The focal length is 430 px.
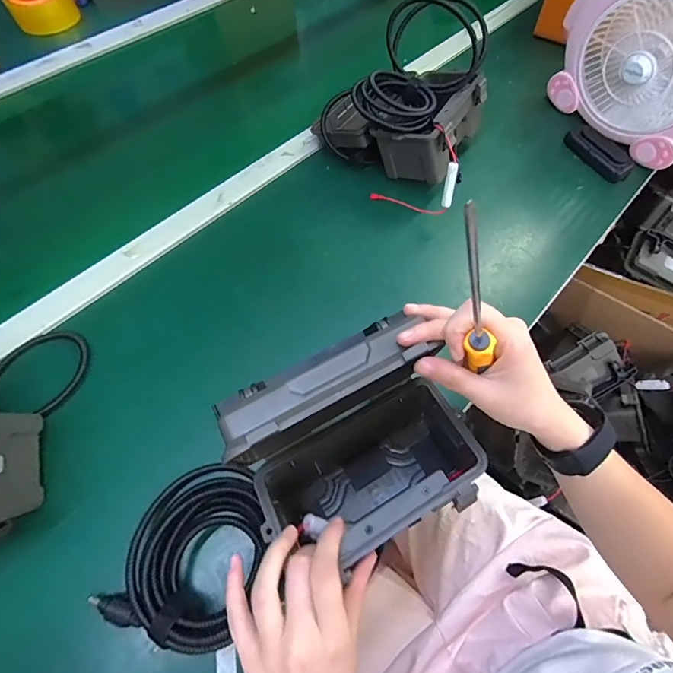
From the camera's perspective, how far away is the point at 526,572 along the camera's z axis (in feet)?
1.696

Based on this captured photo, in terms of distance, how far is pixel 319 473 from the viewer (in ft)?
1.445

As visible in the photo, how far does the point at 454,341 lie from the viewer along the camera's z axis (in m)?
0.296

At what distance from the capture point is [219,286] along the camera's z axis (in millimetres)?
545

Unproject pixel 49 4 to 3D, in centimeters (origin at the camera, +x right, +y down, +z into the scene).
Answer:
(-50.1, -58.9, 73.3)

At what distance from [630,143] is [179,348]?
2.278 feet

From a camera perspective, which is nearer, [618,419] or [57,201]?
[618,419]

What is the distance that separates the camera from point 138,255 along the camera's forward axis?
554 mm

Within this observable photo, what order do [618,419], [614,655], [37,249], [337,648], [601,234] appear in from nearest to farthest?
[337,648], [614,655], [601,234], [618,419], [37,249]

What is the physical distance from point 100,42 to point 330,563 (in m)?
0.896

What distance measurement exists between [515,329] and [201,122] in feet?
3.208

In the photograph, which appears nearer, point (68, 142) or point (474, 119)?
point (474, 119)

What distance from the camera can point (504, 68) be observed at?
27.15 inches

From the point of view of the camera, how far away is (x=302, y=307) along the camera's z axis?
0.539 m

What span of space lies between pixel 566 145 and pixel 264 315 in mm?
527

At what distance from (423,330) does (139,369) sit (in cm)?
34.4

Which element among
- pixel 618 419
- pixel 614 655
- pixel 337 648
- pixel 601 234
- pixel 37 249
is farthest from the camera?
pixel 37 249

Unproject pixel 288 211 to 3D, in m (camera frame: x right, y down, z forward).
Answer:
(-0.063, -0.176, 0.572)

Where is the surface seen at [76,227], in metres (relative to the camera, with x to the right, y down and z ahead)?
(-0.554, -0.246, 0.961)

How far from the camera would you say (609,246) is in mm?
776

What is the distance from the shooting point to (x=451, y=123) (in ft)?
1.586

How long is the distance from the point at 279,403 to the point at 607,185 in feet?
1.898

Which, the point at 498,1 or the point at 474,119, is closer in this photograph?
the point at 474,119
